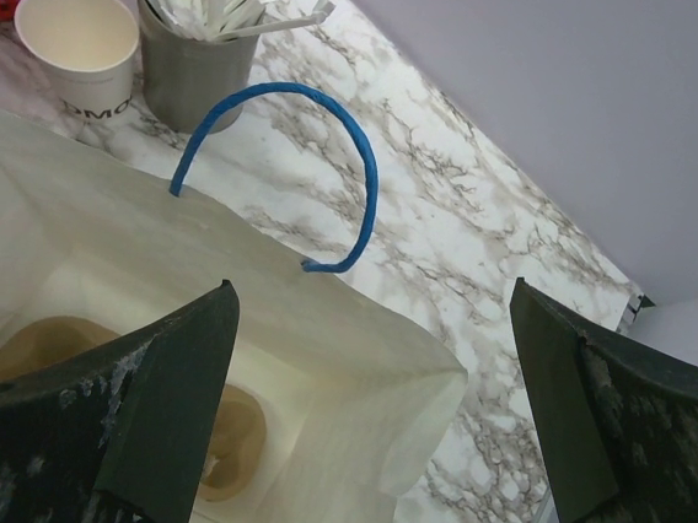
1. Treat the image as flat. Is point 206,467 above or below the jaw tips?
Point 206,467 appears below the jaw tips in the image.
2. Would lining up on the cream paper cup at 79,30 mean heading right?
no
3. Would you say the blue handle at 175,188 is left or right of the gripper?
The answer is left.
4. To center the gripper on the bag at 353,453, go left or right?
The answer is left.
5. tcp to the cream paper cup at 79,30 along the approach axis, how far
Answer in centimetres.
33.5 centimetres from the fingertips.
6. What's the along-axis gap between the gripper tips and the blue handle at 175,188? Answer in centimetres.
8.7 centimetres from the fingertips.
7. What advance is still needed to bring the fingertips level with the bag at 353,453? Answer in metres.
Something like 0.008 metres.
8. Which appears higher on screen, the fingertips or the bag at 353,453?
In the photo, the fingertips appear higher than the bag at 353,453.
